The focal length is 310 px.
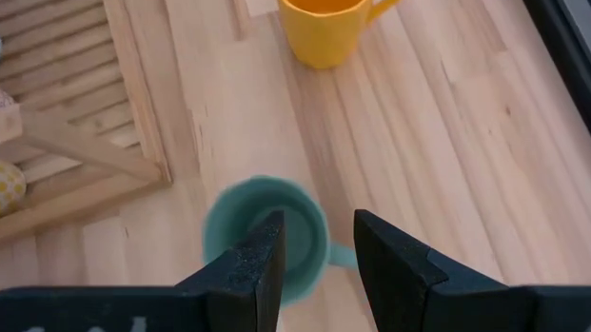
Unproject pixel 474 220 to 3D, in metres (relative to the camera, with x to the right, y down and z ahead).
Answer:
(0.171, 0.052, 0.294)

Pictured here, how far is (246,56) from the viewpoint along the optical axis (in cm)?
34.5

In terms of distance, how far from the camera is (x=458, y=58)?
33.0 centimetres

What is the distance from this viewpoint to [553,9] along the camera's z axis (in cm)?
31.7

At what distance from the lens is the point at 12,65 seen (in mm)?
359

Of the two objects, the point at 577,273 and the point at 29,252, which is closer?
the point at 577,273

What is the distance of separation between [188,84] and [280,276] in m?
0.30

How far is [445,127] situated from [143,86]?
1.060 ft

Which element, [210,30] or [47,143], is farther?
[210,30]

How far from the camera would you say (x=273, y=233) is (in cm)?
8.4

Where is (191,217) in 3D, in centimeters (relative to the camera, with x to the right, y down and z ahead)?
(-10.5, 5.2, 30.9)

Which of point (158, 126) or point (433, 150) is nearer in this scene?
point (433, 150)

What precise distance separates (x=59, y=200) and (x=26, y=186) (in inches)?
2.68

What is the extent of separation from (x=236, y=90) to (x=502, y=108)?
0.28m

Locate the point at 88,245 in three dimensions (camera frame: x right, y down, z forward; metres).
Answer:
(-0.211, 0.081, 0.309)

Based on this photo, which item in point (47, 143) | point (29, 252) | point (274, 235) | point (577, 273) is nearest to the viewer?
point (274, 235)

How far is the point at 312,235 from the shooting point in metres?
0.29

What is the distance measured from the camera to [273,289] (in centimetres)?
8.0

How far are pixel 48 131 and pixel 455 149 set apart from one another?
13.01 inches

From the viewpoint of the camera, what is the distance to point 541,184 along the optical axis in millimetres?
298

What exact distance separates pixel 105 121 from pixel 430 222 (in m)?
0.36

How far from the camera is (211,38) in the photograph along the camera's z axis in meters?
0.35

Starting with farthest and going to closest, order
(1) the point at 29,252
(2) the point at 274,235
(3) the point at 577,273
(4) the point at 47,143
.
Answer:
(1) the point at 29,252 > (3) the point at 577,273 > (4) the point at 47,143 > (2) the point at 274,235
